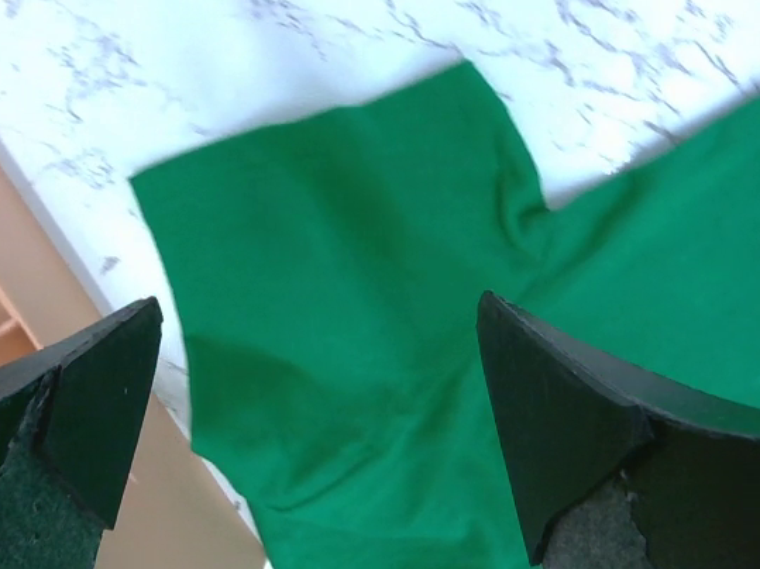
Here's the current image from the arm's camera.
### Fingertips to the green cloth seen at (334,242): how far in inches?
3.1 in

